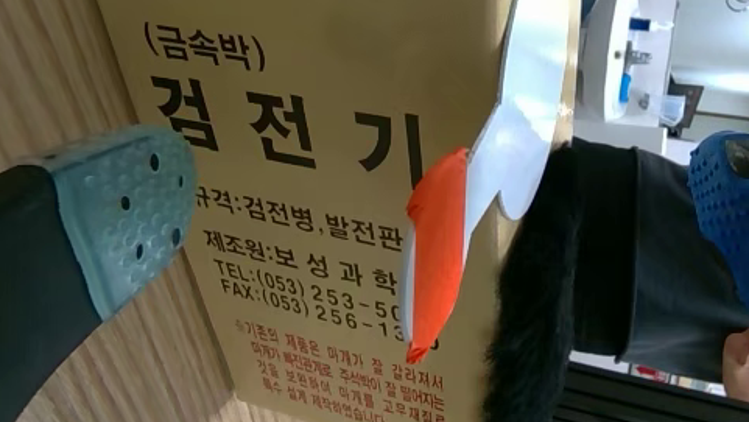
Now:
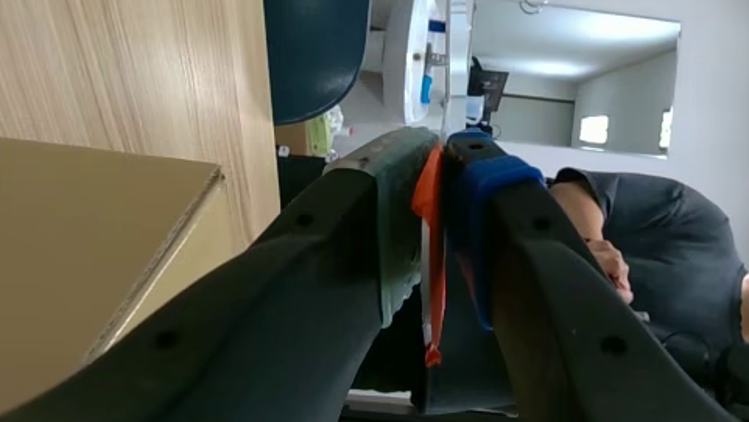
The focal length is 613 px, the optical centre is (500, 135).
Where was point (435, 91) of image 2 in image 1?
[634, 89]
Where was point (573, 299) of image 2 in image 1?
on the gripper
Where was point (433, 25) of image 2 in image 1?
[634, 23]
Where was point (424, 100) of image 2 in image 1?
[622, 98]
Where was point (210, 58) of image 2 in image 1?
out of view
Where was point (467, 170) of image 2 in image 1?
on the gripper
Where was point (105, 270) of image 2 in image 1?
out of view
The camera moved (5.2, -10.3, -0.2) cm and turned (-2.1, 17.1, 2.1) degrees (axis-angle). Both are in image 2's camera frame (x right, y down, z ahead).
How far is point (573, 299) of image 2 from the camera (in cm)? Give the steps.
Same point in image 1: it moves with the camera, so can't triangulate
Estimated depth ≈ 7.2 cm
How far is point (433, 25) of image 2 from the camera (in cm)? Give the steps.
Same point in image 1: (634, 23)
Lens distortion: small
Corrected for the turn = (634, 23) rotated by (2.1, -17.1, -2.1) degrees = (445, 0)
Disparity in y = 0 - 25 = -25 px
Pixels from centre = 0 - 135 = -135 px
Depth = (focal length × move down - pixels from centre × move ahead) / disparity = (613 × (-10.3) - (-135) × (-0.2)) / (-25) = (-6313.9 - 27) / (-25) = -6340.9 / (-25) = 253.6 cm
